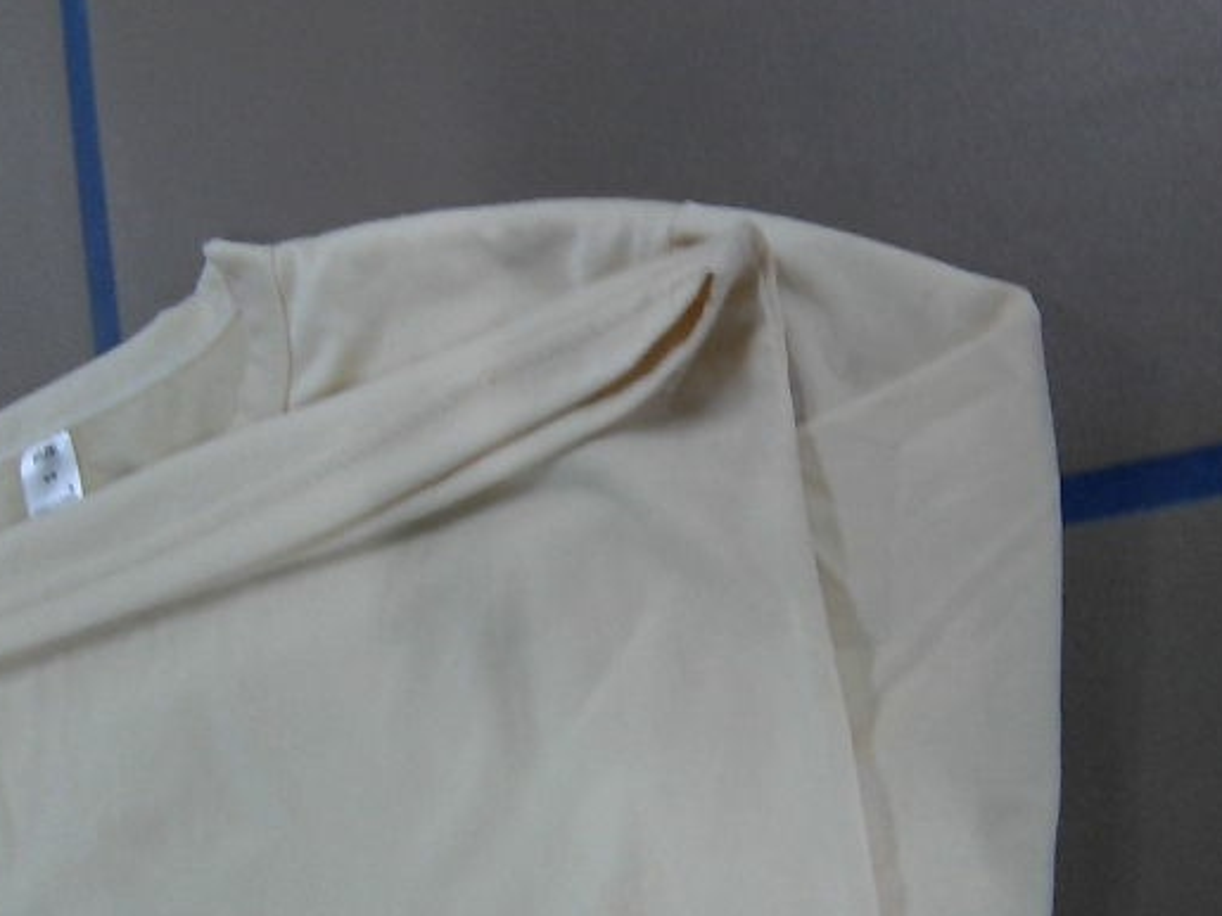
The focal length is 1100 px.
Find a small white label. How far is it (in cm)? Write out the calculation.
Position in the image: (51, 466)
Edge pixels: (40, 439), (57, 506)
Apparent size = sqrt((57 - 40)**2 + (506 - 439)**2) = 69 px
True size ~ 2.1 cm
Depth = focal length * true size / apparent size = 1100 * 2.1 / 69 = 33.5 cm
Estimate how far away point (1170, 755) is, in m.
0.21
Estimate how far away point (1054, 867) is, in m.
0.21
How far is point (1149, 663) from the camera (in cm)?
21.1
